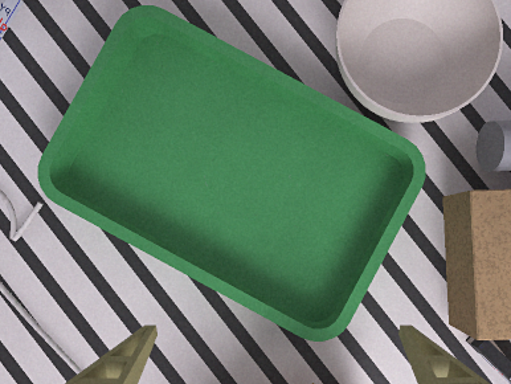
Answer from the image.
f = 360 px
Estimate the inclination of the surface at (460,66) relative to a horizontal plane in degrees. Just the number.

39

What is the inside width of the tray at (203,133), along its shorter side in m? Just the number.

0.119

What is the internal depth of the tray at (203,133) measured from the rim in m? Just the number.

0.018

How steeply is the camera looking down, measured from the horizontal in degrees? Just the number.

82

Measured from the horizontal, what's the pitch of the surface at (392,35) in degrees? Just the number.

0

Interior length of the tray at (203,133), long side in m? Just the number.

0.194

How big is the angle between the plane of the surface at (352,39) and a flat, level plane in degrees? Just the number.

40

